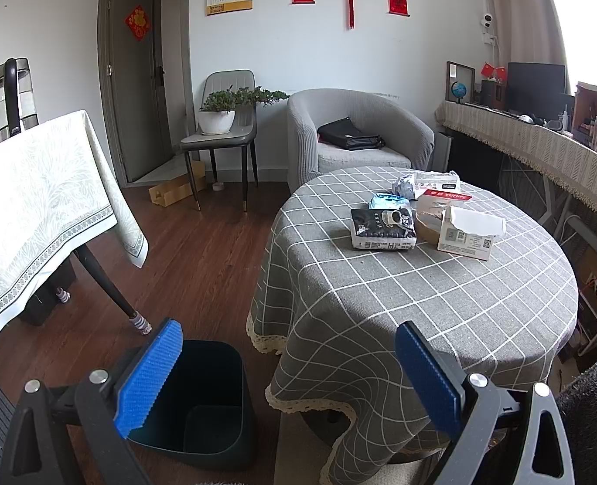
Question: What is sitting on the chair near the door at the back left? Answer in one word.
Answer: Plant

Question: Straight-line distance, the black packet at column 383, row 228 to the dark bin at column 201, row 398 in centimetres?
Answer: 60.5

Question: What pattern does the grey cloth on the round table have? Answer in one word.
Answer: Checked

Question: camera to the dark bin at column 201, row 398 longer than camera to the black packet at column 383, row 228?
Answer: yes

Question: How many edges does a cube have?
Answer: Twelve edges

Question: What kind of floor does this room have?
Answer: The room has a dark reddish-brown floor that looks like wood.

